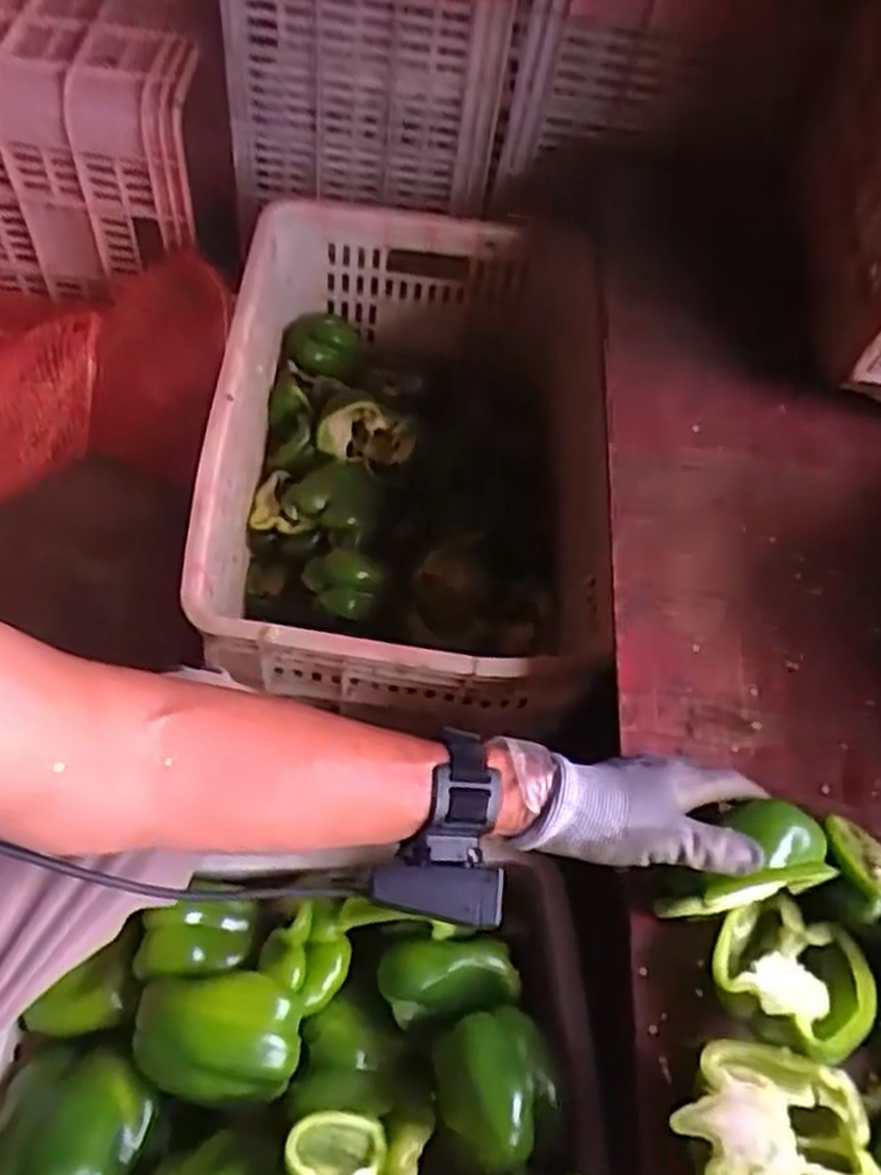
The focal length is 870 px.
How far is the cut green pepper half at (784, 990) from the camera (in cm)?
47.8
